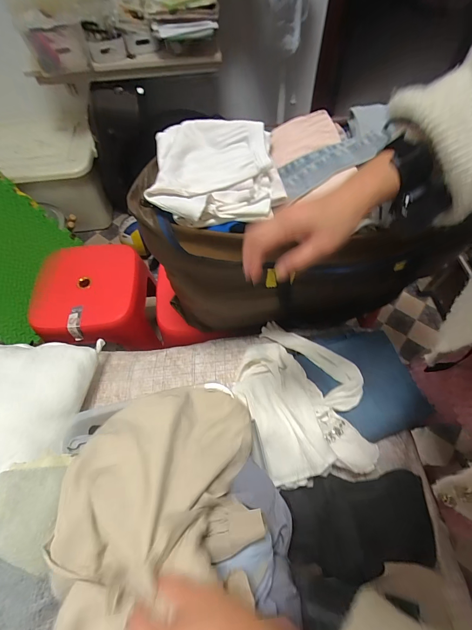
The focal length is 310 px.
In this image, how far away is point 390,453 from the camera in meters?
0.649

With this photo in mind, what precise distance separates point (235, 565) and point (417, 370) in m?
0.507

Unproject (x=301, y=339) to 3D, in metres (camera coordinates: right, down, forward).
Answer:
(0.148, 0.055, 0.699)

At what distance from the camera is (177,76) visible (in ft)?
3.955

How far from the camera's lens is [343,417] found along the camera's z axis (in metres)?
0.629

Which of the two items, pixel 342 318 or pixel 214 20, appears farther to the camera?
pixel 214 20

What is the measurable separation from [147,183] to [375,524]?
0.739m

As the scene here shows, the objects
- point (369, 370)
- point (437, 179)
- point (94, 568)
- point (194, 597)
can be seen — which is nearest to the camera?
point (194, 597)

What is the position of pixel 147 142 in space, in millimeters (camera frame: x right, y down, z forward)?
(-386, -748, 1335)

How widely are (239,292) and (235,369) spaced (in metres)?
0.205

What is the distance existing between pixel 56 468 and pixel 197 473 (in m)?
0.198

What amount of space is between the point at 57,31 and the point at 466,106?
1339mm

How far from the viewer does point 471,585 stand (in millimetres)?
906

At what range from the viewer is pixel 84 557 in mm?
364

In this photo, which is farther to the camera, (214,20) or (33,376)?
(214,20)

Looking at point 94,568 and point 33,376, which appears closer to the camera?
point 94,568

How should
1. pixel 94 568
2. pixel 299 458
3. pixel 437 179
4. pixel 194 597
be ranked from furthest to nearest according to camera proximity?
pixel 299 458 → pixel 94 568 → pixel 437 179 → pixel 194 597

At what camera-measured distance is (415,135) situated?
0.310 meters

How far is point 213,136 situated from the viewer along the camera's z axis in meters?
0.537

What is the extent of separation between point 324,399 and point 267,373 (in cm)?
13.2

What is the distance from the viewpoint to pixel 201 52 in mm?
1176

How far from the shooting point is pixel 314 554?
528mm

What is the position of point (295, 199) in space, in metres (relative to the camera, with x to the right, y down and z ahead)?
(0.097, -0.187, 0.497)
